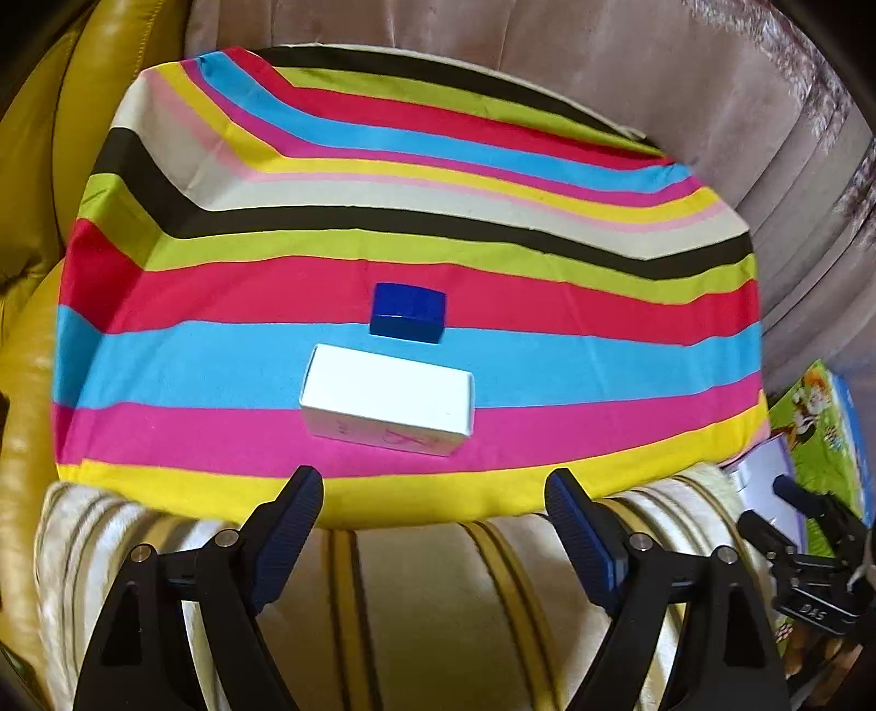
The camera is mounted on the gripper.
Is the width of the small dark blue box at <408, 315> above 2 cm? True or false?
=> True.
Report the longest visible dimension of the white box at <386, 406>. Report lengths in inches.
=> That's around 3.3 in.
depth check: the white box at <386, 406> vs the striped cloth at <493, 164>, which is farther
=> The striped cloth lies farther out.
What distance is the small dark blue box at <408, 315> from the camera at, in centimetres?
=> It's about 21.0 cm away.
